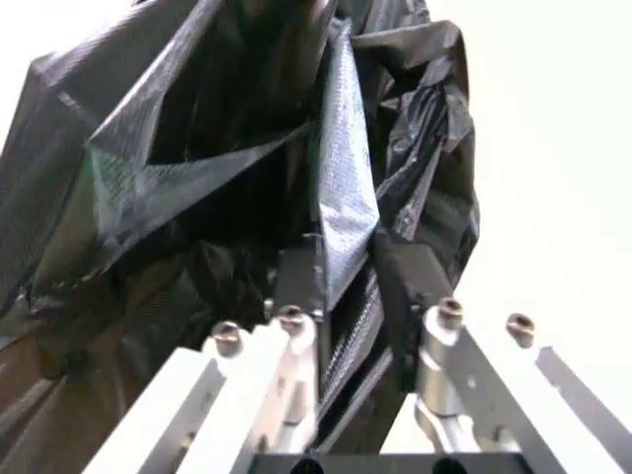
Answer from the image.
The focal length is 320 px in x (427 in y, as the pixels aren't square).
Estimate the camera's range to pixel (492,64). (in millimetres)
266
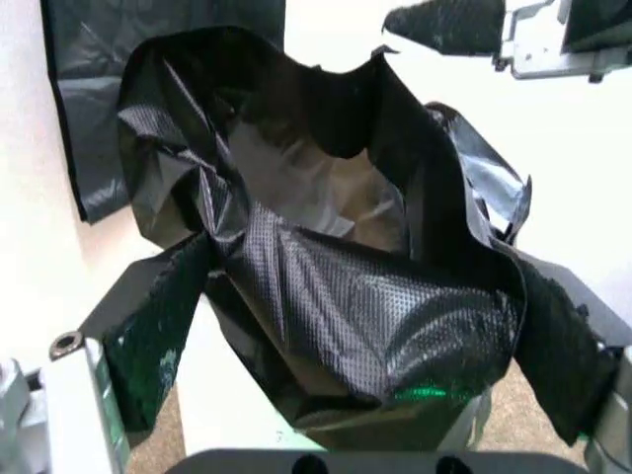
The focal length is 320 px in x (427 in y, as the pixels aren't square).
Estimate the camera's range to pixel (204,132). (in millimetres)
117
